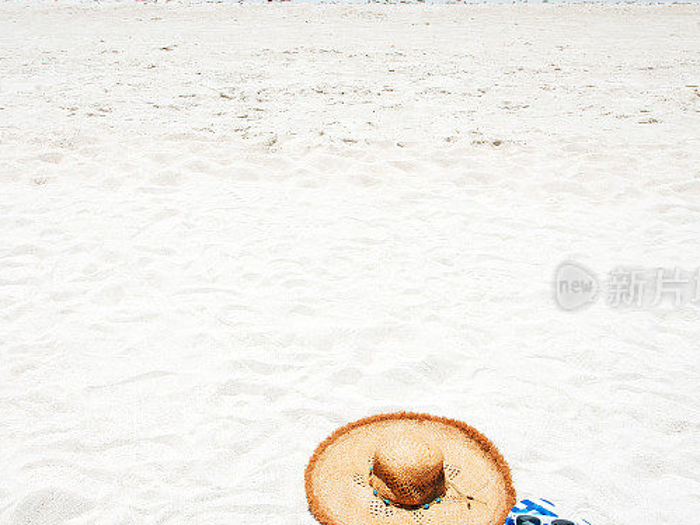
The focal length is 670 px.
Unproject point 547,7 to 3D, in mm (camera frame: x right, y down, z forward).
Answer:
(3946, -5102, 13998)

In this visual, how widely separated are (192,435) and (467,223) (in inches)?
110

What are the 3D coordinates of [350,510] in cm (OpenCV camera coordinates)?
(0, 101, 271)

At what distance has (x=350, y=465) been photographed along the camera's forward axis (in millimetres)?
2908

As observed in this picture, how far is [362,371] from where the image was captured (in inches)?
140

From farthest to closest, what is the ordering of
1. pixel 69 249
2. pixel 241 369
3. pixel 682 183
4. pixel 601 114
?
pixel 601 114 > pixel 682 183 > pixel 69 249 > pixel 241 369

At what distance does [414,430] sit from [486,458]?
1.12ft

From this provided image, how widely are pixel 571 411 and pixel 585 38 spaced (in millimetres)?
8913

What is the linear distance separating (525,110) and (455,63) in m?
2.15

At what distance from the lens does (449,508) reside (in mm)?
2733

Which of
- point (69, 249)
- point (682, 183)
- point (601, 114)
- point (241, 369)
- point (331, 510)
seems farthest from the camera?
point (601, 114)

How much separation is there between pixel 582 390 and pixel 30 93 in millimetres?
6905

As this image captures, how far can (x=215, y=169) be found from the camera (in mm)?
5873

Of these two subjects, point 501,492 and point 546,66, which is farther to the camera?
point 546,66

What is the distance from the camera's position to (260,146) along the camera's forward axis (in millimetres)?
6317

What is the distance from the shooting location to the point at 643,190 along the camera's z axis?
18.4ft

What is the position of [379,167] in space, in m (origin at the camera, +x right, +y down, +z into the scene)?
(0.25, -0.83, 5.97)

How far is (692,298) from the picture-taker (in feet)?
14.1

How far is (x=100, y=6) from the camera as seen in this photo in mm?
13784

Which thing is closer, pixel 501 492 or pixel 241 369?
pixel 501 492

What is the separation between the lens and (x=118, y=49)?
31.8ft

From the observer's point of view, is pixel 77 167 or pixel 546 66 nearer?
pixel 77 167

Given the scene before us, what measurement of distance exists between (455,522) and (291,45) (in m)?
8.74
